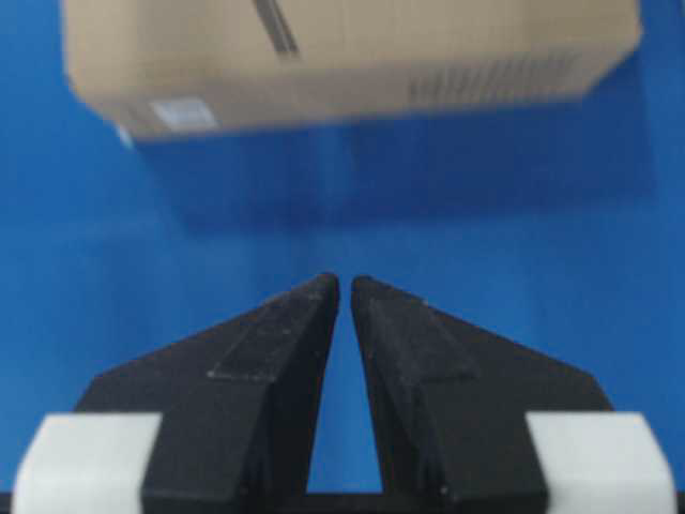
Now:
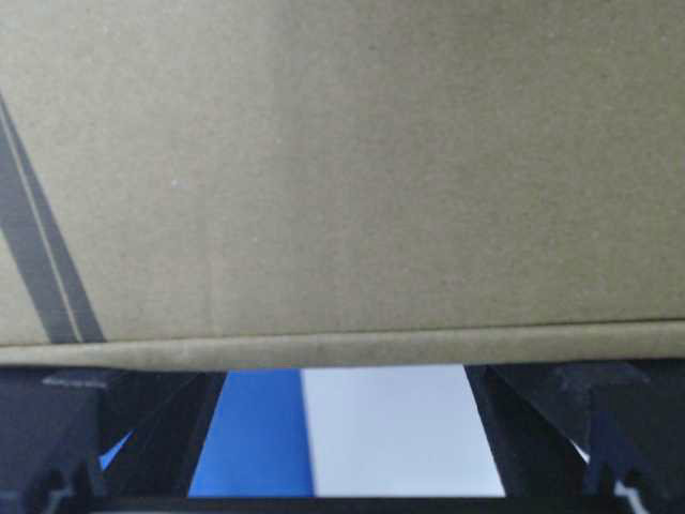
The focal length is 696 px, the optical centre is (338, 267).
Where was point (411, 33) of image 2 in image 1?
out of view
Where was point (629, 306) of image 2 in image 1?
out of view
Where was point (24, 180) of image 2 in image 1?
out of view
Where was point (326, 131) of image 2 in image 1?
out of view
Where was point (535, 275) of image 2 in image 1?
out of view
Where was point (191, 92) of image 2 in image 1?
out of view
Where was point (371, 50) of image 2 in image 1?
out of view
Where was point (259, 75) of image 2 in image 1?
out of view
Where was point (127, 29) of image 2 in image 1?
out of view
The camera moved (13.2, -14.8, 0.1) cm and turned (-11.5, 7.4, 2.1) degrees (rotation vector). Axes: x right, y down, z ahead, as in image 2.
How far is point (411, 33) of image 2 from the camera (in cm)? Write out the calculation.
Same point in image 1: out of view, so can't triangulate
Depth ≈ 8.0 cm
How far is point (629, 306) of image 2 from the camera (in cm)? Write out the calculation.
Same point in image 1: out of view, so can't triangulate
Depth ≈ 9.2 cm
